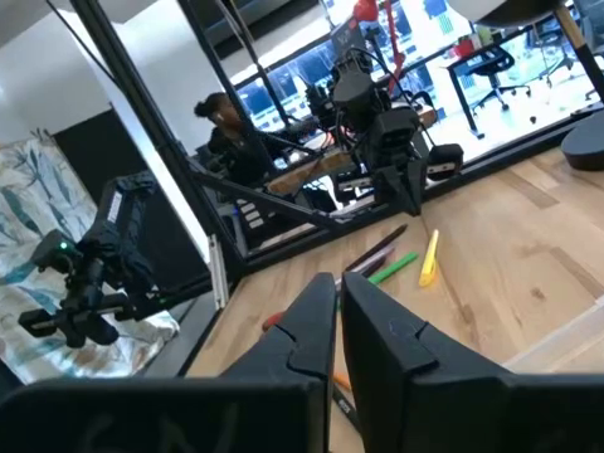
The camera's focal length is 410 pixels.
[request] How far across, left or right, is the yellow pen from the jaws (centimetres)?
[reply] 14.6 cm right
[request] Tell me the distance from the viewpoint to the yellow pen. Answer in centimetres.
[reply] 52.1 cm
